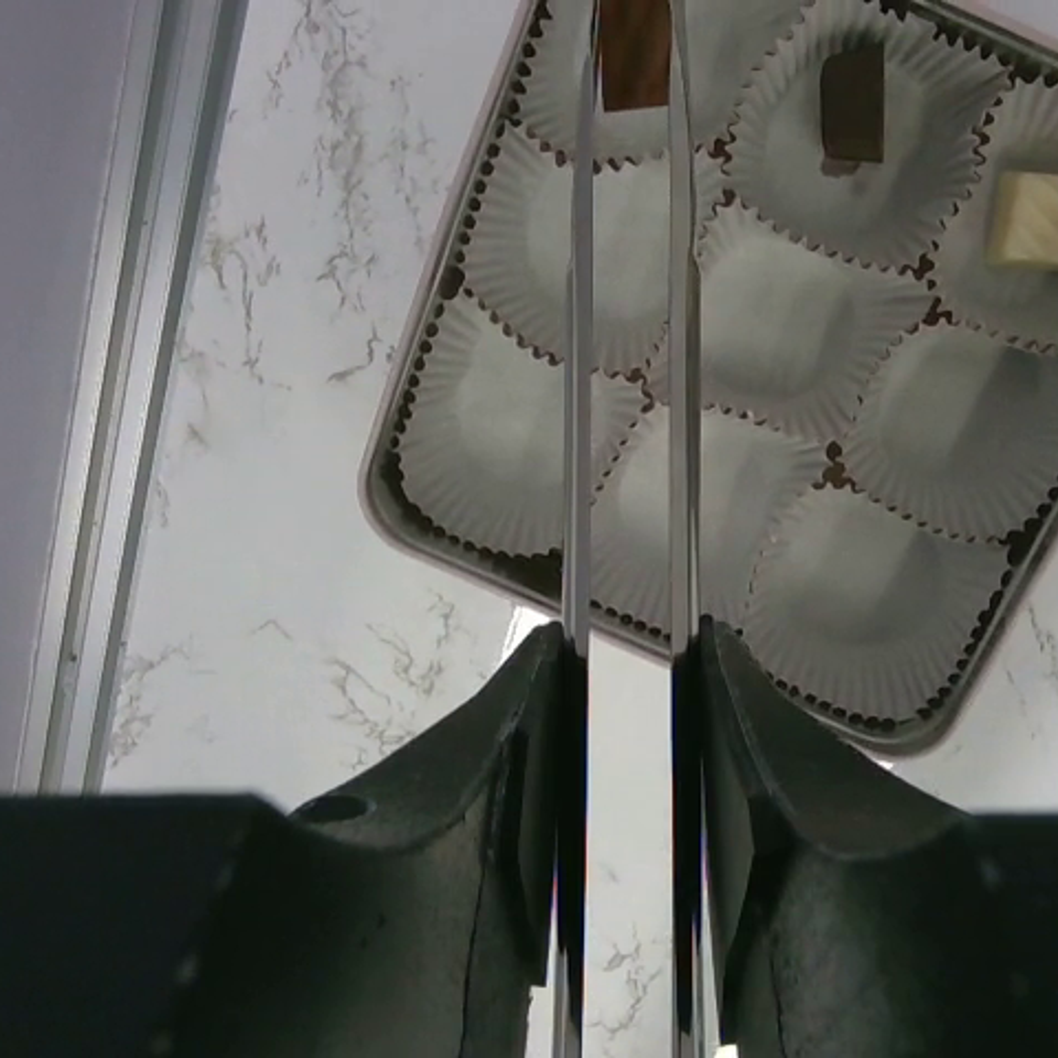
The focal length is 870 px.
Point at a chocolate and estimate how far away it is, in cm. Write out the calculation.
Position in the image: (851, 76)
Edge pixels: (821, 108), (882, 108)
Size in the image = 882 - 821 = 61 px
Actual size ~ 1.6 cm
Distance from the camera = focal length * actual size / size in the image = 870 * 1.6 / 61 = 22.8 cm
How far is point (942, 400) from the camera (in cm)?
26.7
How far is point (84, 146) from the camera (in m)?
0.28
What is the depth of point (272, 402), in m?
0.29
